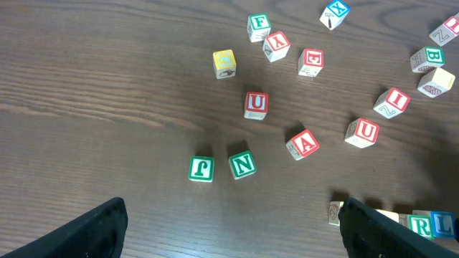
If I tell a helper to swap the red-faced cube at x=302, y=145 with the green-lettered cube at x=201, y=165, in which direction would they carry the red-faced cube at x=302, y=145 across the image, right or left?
Left
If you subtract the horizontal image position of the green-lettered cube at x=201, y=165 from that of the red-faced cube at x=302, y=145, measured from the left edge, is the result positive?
Yes
